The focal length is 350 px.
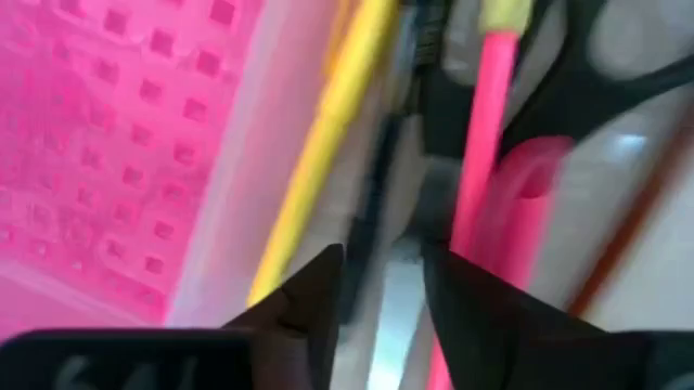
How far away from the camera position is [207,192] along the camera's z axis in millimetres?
126

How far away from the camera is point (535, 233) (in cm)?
8.9

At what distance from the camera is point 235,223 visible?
4.93 inches

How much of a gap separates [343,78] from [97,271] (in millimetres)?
135

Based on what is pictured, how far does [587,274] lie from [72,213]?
18.8 cm

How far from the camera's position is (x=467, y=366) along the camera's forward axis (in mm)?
73

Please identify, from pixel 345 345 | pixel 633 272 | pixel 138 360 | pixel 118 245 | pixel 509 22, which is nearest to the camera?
pixel 138 360

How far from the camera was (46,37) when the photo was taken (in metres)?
0.126

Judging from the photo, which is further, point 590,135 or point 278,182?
point 278,182

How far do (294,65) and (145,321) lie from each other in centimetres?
12.2

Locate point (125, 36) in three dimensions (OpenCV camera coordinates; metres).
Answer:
(-0.077, -0.055, 0.119)

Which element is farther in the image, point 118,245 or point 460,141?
point 118,245

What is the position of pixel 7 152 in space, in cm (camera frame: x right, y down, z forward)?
(-14.0, -1.8, 14.3)

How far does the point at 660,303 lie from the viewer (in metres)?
0.097

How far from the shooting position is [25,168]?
0.142 metres

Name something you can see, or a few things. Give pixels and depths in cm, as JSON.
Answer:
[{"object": "pink pen", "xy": [476, 163], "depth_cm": 8.1}, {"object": "yellow pencil", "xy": [324, 129], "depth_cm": 9.0}]

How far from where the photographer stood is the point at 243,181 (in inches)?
4.72

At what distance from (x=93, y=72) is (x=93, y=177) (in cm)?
3.9
